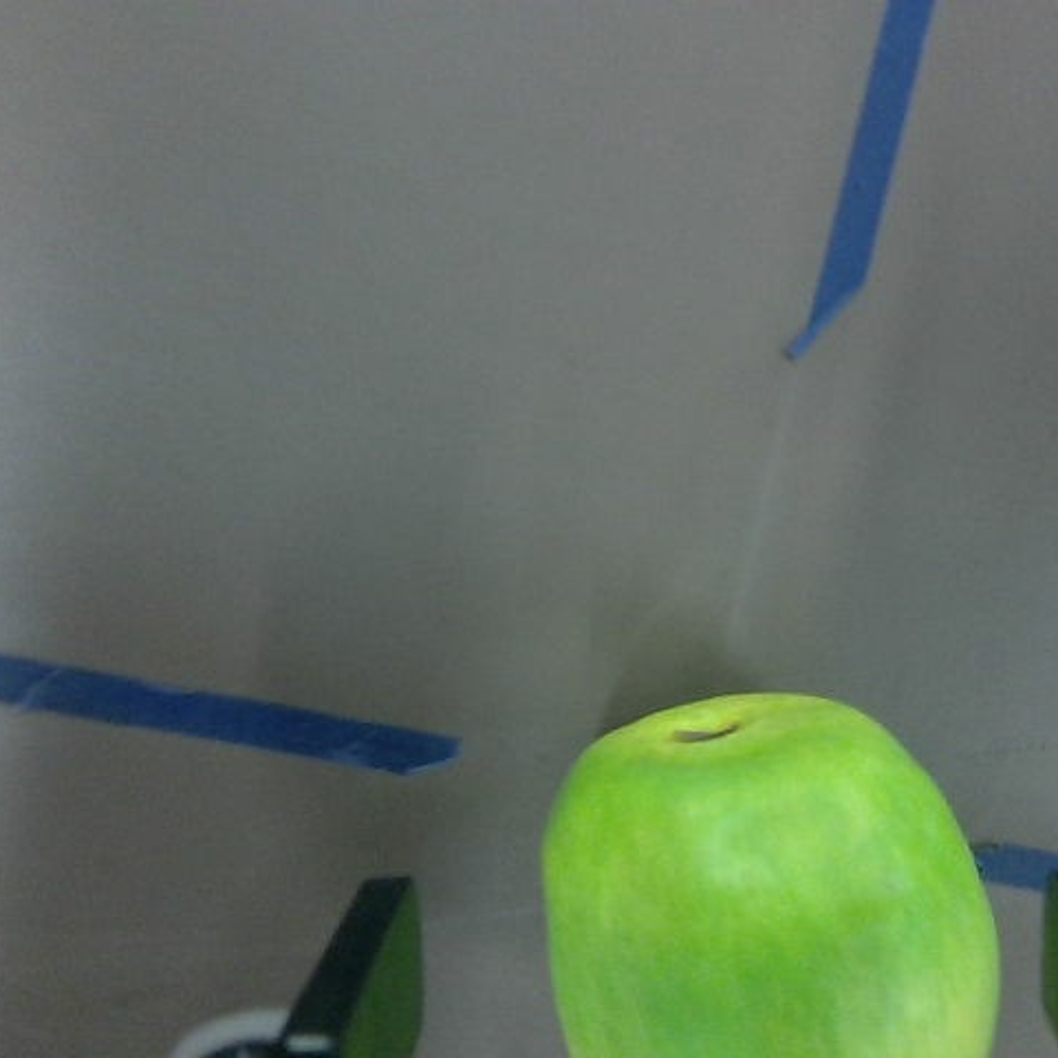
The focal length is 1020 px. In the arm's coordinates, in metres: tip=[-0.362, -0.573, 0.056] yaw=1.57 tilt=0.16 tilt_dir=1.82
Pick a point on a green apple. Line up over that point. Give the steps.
Green apple: pixel (772, 882)
Going straight down, the gripper lands at: (724, 899)
Error right in the image ≈ 0.007 m
Error up in the image ≈ 0.004 m
Image right, in the arm's axes = (cos(yaw), sin(yaw)) = (cos(1.57), sin(1.57)) = (0.001, 1.000)
Image up, in the arm's axes = (-sin(yaw), cos(yaw)) = (-1.000, 0.001)
Move = error right × image right + error up × image up = 0.007 × (0.001, 1.000) + 0.004 × (-1.000, 0.001) = (-0.004, 0.007) m
Goal = tip + move = (-0.362, -0.573) + (-0.004, 0.007) = (-0.366, -0.566) m
Length of the move = √((-0.004)² + 0.007²) = 0.008 m
Lined up before the move (within 0.02 m)? 0.008 < 0.02, so yes
